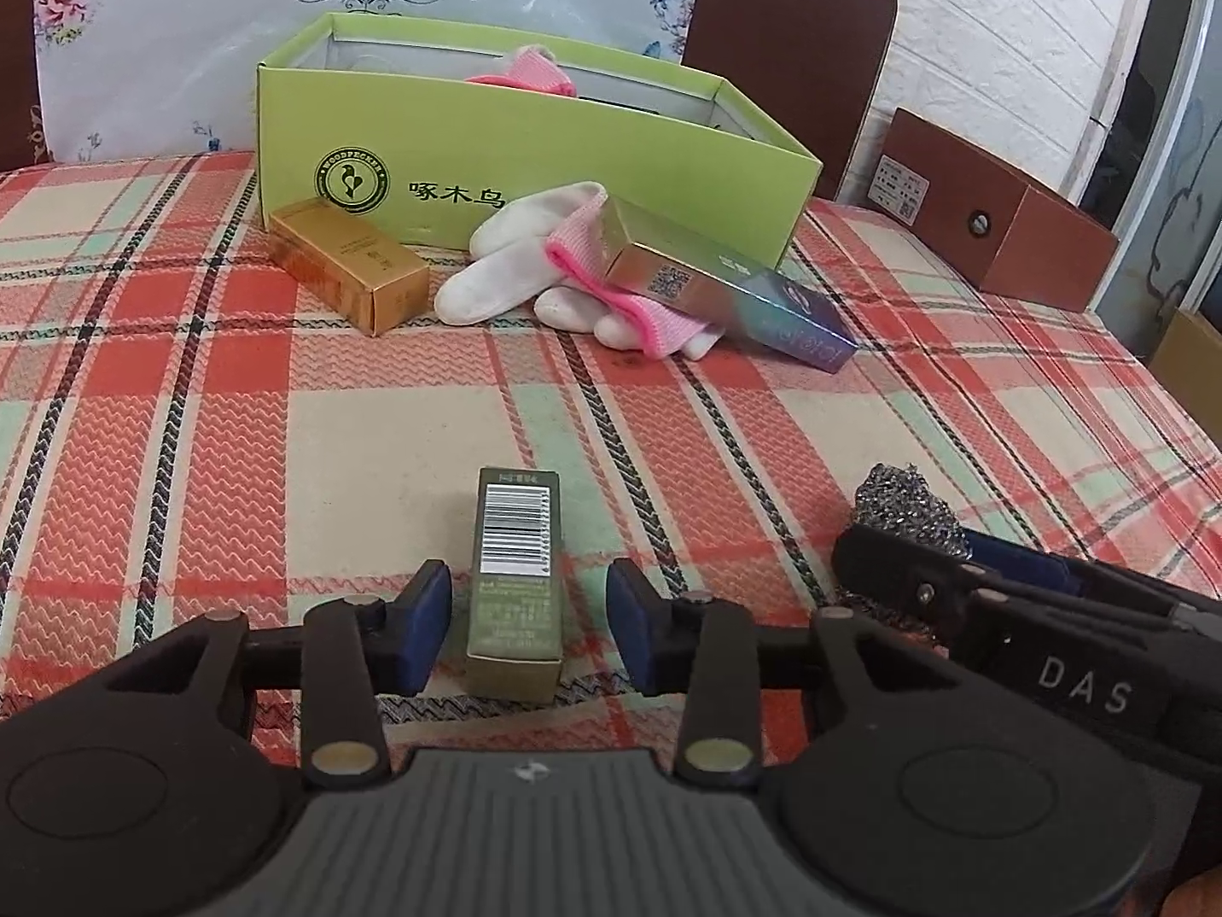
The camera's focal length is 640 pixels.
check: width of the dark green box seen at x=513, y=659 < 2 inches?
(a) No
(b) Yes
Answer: b
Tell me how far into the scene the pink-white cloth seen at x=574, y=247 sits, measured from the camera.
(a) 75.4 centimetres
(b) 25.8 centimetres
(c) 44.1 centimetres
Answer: b
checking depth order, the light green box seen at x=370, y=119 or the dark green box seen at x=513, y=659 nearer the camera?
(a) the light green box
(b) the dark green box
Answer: b
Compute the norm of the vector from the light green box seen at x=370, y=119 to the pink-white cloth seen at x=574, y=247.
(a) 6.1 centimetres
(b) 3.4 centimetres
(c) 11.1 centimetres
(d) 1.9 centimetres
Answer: c
